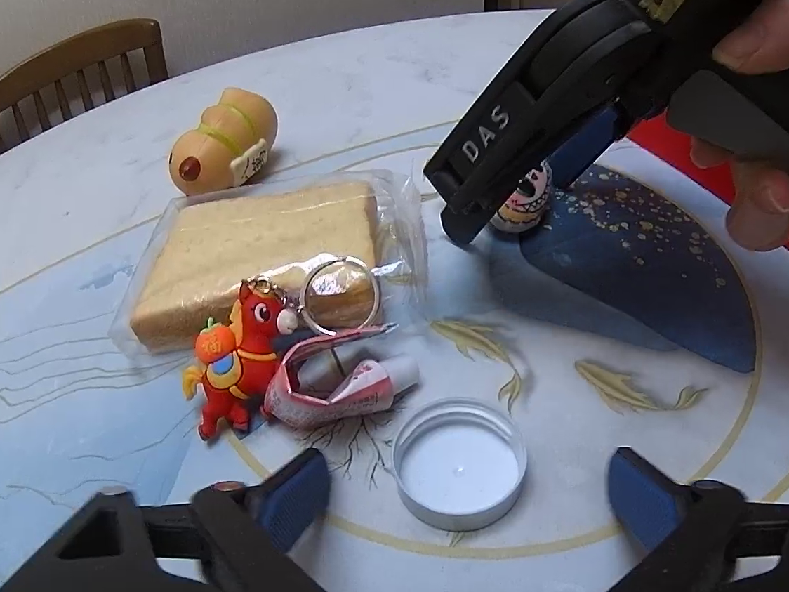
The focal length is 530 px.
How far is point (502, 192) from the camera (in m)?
0.168
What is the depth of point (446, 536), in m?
0.150
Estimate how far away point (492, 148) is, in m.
0.150
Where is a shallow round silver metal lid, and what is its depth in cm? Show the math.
Location: (460, 460)
Edges: (393, 464), (526, 464)
Span in pixels = 526 - 393 = 133 px
Physical span ≈ 4.2 cm
Depth = focal length * physical span / span in pixels = 530 * 4.2 / 133 = 16.7 cm
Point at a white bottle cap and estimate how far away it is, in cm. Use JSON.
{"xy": [401, 368], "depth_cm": 18.0}
